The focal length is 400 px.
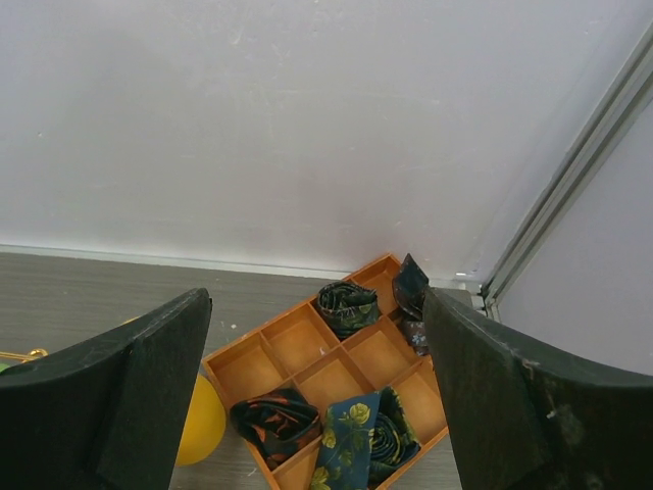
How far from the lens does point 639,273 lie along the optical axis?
416mm

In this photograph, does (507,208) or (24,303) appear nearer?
(507,208)

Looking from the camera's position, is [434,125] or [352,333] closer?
[434,125]

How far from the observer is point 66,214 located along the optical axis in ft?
2.139

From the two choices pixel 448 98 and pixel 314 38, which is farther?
pixel 448 98

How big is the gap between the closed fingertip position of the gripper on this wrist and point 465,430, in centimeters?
6.6

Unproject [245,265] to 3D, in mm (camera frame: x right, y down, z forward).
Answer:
(-133, 29, 706)

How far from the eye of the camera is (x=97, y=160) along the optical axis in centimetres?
56.5

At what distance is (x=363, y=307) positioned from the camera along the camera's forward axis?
1.869ft

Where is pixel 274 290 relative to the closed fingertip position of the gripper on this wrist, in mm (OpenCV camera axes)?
(-75, 51, 526)

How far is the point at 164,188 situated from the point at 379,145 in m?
0.321

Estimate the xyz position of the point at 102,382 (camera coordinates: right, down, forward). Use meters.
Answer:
(-0.043, 0.026, 0.078)

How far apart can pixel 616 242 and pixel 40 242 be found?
876 millimetres

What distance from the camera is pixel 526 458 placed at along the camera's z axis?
7.6cm

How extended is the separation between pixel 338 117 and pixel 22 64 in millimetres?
374

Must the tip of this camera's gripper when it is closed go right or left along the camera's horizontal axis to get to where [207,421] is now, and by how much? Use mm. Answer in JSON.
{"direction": "left", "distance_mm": 112}

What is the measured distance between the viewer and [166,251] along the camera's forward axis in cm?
70.9

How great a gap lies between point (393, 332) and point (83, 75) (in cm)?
52.5

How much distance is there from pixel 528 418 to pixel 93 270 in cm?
73.9

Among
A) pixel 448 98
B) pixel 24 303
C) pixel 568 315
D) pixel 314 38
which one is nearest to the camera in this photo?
pixel 314 38

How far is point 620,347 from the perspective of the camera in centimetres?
43.0

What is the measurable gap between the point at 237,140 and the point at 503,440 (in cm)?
50.0

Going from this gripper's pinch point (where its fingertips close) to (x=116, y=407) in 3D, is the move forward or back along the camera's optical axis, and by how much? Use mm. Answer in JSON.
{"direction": "back", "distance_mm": 66}

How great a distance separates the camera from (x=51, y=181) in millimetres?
598

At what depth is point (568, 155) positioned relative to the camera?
504 mm

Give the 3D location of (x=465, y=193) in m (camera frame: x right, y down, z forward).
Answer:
(0.207, -0.080, 0.571)

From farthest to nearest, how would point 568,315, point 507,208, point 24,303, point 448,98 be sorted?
point 24,303
point 507,208
point 568,315
point 448,98
